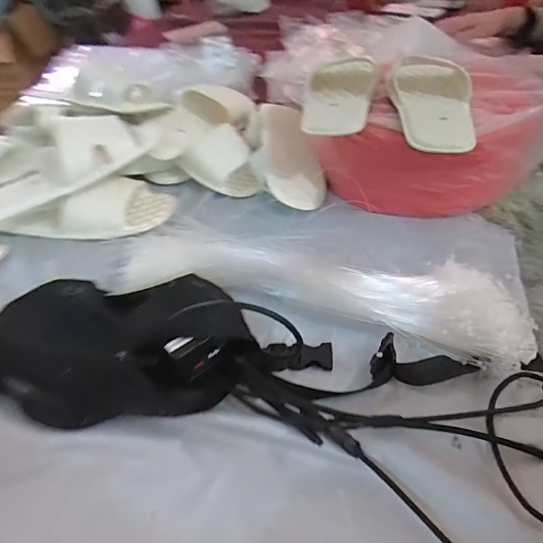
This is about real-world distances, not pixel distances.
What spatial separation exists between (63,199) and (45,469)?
351 mm

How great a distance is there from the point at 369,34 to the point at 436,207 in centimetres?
63.5

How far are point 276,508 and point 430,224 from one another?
1.347 ft

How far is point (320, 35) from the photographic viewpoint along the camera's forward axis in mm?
1071

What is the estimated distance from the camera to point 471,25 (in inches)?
37.73

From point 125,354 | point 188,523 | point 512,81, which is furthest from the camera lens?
point 512,81

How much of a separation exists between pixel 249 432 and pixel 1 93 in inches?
100.13

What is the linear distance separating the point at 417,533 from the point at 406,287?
0.221 metres

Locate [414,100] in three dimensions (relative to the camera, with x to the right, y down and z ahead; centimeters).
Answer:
(18.5, -22.1, 55.6)

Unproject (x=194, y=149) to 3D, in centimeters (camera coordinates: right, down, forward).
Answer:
(-11.8, -18.7, 66.2)

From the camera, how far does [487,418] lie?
362 millimetres

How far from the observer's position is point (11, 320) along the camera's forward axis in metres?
0.394

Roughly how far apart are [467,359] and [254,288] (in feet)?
0.732

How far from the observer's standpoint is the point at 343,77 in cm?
64.7

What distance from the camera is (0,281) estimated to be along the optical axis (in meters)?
0.534

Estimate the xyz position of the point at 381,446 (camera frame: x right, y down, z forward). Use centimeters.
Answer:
(9.0, 14.2, 34.9)

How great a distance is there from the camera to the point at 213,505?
1.135 feet

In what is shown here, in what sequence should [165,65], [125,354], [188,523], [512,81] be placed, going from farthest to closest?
[165,65] → [512,81] → [125,354] → [188,523]

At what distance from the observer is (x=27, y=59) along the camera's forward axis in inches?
84.47

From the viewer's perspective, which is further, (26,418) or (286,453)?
(26,418)

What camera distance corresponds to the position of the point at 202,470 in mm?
360

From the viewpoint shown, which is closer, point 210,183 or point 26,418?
point 26,418

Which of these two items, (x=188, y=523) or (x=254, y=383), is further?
(x=254, y=383)
